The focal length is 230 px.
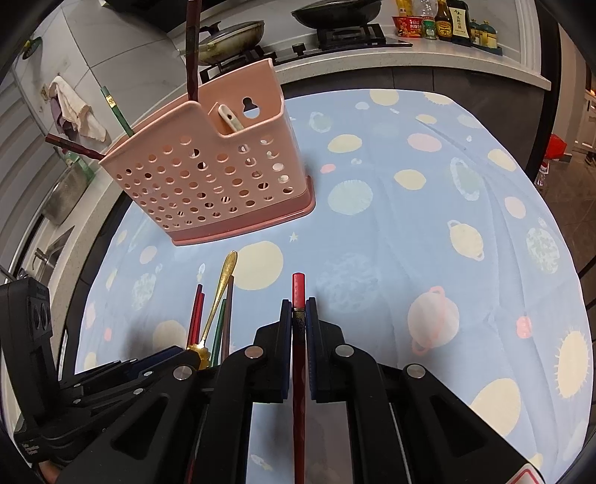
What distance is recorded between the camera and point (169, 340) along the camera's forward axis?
19.0 centimetres

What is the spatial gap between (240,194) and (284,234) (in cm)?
5.7

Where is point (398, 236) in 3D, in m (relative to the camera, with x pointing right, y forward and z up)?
(0.085, 0.185, 0.012)

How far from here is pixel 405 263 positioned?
0.559 feet

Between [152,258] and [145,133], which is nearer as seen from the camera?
[145,133]

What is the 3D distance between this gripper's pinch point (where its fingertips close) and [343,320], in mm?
47

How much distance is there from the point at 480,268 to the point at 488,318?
0.043 meters

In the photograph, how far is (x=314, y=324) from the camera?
3.87 inches

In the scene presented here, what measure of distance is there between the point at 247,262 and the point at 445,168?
0.239 metres

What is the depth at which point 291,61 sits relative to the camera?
1.610ft

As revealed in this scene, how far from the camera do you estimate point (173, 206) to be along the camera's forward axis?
0.208 meters

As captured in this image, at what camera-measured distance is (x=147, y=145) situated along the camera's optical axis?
142 mm

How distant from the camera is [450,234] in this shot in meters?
0.170

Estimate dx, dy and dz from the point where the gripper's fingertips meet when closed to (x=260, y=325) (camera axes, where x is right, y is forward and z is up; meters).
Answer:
(-0.033, 0.048, -0.024)

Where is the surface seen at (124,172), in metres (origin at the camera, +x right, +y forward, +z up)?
(-0.167, 0.164, 0.074)

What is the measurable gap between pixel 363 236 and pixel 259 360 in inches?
5.84

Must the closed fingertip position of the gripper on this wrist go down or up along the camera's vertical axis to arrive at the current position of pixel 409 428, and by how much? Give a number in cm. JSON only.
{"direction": "down", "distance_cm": 1.7}

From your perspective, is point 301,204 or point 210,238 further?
point 210,238

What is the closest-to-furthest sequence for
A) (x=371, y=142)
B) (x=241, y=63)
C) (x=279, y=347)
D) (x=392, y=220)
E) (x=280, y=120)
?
1. (x=279, y=347)
2. (x=280, y=120)
3. (x=392, y=220)
4. (x=371, y=142)
5. (x=241, y=63)

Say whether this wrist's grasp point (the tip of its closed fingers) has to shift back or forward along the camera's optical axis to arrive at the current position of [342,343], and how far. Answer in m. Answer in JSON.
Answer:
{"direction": "back", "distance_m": 0.041}

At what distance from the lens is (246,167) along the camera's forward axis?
17.9 centimetres

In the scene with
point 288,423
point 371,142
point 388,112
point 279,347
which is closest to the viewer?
point 279,347

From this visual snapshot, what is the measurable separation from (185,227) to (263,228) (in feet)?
0.296

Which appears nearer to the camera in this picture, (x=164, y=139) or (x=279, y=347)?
(x=279, y=347)

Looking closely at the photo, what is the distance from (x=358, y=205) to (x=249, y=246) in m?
0.114

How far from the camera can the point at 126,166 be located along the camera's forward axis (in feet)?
0.516

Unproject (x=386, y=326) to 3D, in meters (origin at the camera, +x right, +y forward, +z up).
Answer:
(0.062, 0.149, -0.054)
